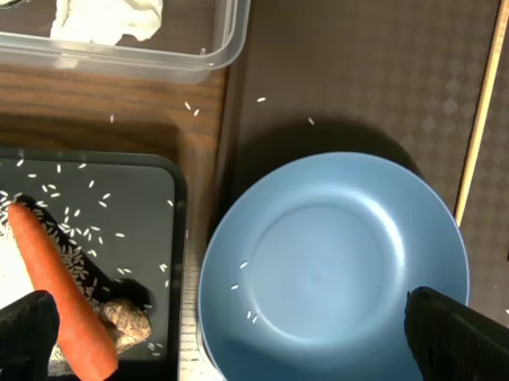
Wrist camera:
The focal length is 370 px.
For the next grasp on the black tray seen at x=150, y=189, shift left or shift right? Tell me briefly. Left, I think.
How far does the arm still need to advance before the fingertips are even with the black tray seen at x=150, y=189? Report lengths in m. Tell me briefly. Approx. 0.183 meters.
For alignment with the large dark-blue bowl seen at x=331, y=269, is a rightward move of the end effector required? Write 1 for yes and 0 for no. 1
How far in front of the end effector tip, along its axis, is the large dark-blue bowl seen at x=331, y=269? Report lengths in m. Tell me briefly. About 0.172 meters along the axis.
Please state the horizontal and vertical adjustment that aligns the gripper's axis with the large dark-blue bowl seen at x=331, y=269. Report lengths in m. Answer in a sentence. Shift 0.084 meters right and 0.132 meters down.
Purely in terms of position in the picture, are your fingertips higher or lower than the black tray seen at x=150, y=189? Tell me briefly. In the picture, the fingertips appear lower than the black tray seen at x=150, y=189.
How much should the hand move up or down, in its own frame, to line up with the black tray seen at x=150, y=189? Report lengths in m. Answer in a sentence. You'd move 0.062 meters down.
